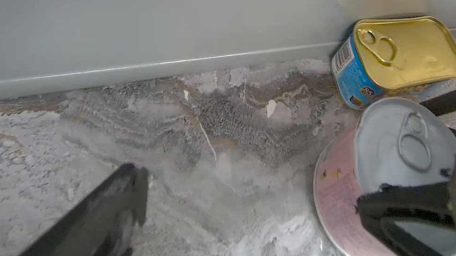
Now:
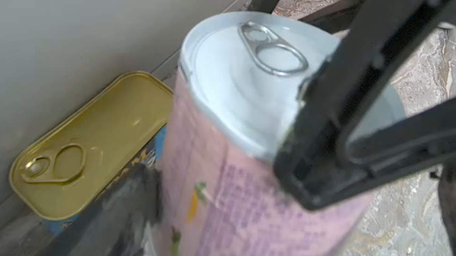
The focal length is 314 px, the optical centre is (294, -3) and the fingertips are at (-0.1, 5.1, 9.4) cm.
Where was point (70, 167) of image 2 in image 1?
[386, 55]
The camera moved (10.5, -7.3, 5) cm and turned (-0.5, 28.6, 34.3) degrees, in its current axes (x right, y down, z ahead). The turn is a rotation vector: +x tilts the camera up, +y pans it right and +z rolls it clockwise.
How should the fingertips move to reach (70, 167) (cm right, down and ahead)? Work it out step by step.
Match in image 1: (386, 55)
Lens distortion: small
Corrected for the turn = (386, 55) rotated by (0.5, -28.6, -34.3) degrees = (250, 36)
Parallax in x = 250 - 70 = 180 px
Pixels from centre = 250 - 294 = -44 px
Depth = (focal length * move right - pixels from centre * move ahead) / parallax = (314 * 10.5 - (-44) * 5) / 180 = (3297 - (-220)) / 180 = 3517 / 180 = 19.5 cm
Right of the camera ≈ -13.9 cm
Down from the camera ≈ 9.9 cm
From the fingertips = (right, down, depth) - fingertips = (-13.9, 9.9, 19.5) - (-0.1, 5.1, 9.4) = (-13.8, 4.8, 10.1) cm
Between the fingers? no
